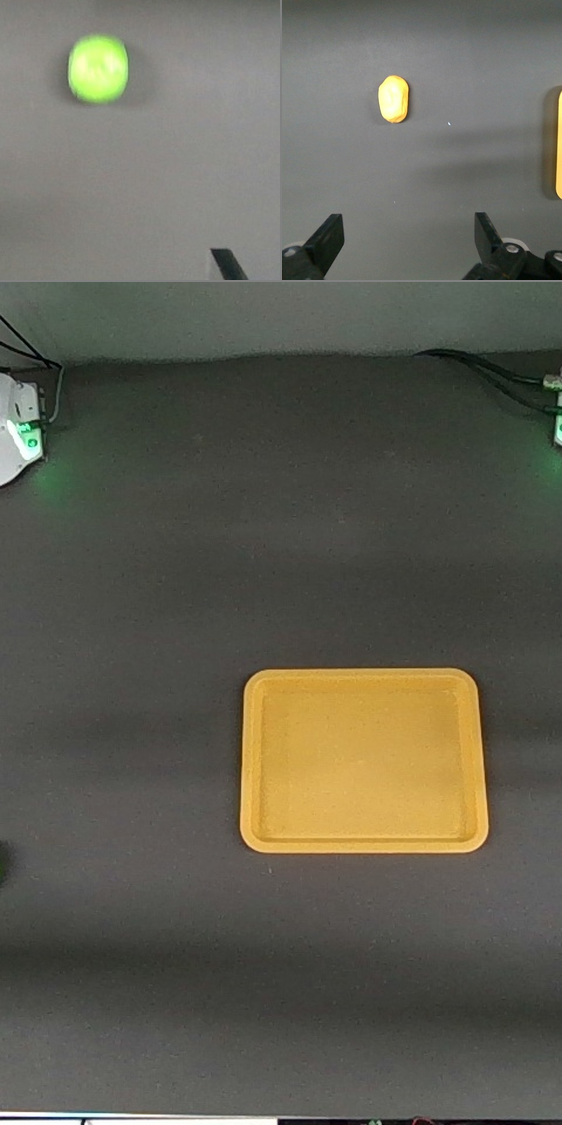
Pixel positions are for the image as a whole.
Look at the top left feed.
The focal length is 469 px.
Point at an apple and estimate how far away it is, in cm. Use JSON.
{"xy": [98, 69], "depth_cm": 48.8}
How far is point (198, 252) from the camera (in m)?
0.58
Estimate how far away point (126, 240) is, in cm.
57.9
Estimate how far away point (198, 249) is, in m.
0.58
